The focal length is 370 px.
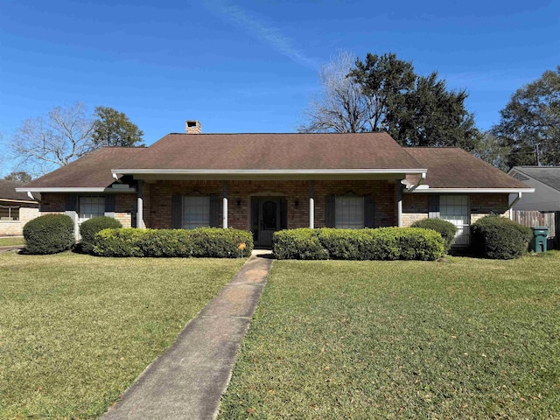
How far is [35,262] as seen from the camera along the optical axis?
10.4m

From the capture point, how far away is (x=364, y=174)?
12266 millimetres

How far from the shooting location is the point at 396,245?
10953 millimetres

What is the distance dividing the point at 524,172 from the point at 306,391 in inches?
867

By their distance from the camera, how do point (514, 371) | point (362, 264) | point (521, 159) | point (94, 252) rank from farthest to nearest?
point (521, 159), point (94, 252), point (362, 264), point (514, 371)

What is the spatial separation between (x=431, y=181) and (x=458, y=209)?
1447mm

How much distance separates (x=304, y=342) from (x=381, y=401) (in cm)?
135

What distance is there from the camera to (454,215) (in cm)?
1359

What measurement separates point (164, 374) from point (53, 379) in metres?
0.94

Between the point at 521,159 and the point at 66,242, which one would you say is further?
the point at 521,159

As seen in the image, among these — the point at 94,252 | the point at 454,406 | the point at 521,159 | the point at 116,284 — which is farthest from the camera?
the point at 521,159

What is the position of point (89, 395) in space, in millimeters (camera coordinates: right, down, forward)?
(-1531, 1489, 3004)

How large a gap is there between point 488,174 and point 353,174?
5.76 meters

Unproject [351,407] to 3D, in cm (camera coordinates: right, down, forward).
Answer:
(54, 149, 283)

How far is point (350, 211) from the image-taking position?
13969 mm

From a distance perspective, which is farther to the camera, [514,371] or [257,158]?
[257,158]

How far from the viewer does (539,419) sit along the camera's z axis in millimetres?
2674

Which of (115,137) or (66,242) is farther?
(115,137)

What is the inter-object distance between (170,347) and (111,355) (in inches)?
23.0

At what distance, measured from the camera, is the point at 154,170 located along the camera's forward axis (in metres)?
12.2

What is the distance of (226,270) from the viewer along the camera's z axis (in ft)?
29.7

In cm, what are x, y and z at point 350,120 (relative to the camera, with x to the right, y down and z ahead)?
(604, -769, 3203)

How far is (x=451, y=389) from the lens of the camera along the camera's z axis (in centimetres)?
309
